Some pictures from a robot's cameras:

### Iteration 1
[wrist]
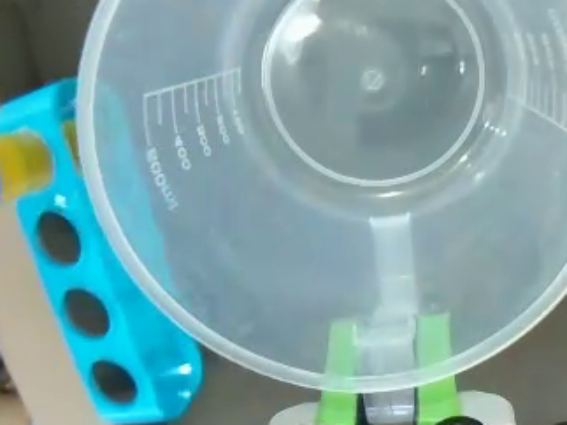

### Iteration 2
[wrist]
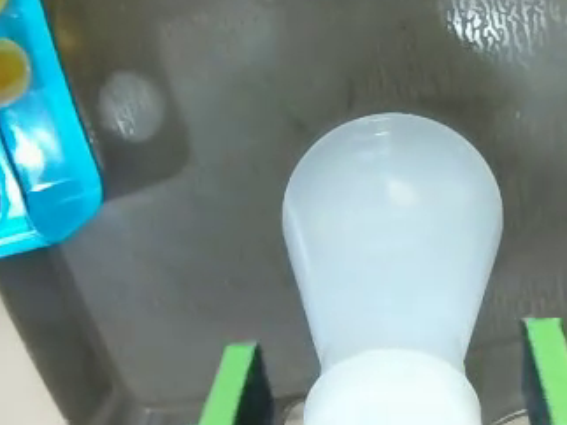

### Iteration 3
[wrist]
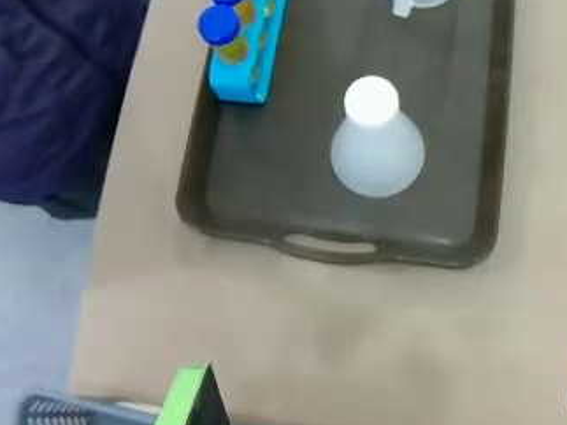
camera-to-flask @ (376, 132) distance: 464 mm
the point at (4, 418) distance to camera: 1555 mm
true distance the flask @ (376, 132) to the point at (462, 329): 198 mm
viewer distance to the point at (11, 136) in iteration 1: 257 mm
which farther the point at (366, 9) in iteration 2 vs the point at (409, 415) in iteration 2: the point at (366, 9) in iteration 2
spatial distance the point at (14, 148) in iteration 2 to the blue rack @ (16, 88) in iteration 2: 23 mm
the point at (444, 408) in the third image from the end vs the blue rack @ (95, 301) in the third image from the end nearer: the point at (444, 408) in the third image from the end
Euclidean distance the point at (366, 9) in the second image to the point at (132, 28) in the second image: 92 mm
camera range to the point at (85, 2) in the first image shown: 314 mm
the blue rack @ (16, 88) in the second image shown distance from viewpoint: 226 mm
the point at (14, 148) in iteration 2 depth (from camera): 226 mm
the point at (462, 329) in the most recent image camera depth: 538 mm
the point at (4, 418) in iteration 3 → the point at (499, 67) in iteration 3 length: 1546 mm
